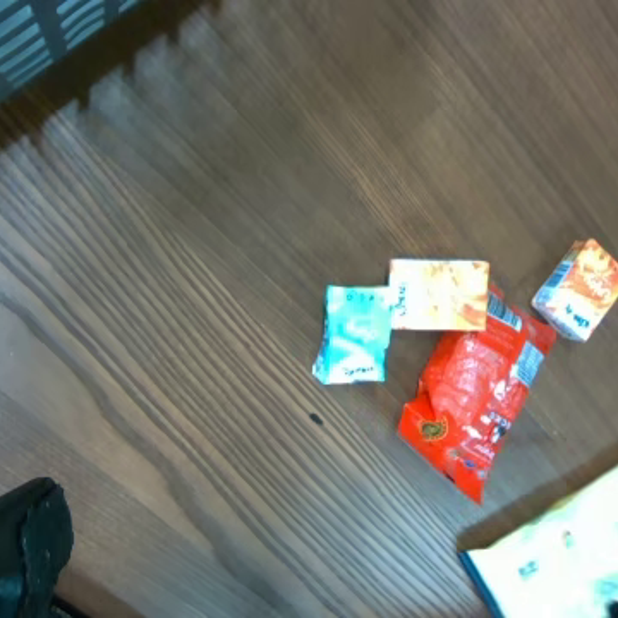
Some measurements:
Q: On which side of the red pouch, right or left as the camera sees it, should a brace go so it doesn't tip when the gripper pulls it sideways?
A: left
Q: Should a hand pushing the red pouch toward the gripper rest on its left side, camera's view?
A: no
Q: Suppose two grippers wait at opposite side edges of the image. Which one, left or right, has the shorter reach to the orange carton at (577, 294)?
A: right
